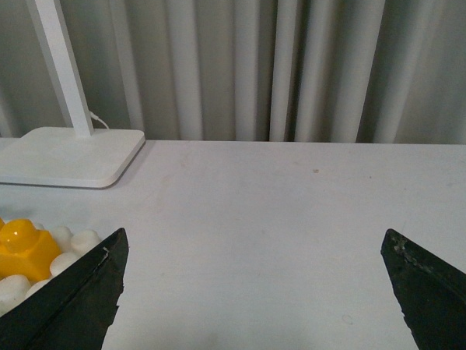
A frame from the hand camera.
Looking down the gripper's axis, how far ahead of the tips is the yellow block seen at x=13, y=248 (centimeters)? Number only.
10.0
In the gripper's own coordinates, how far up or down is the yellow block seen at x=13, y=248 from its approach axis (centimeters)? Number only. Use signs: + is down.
10.6
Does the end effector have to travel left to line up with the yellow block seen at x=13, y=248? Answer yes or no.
yes
